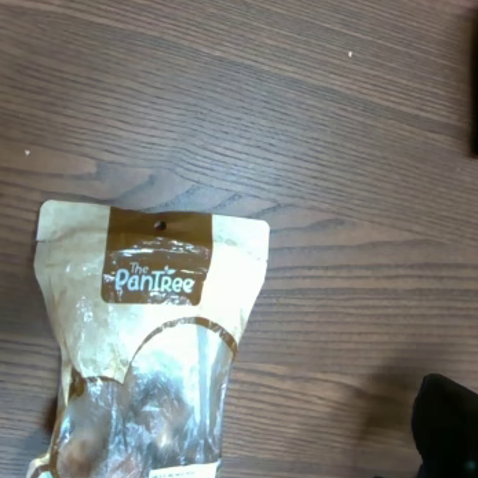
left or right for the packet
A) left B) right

A)

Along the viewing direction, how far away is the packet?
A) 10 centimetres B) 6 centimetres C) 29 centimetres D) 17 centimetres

C)

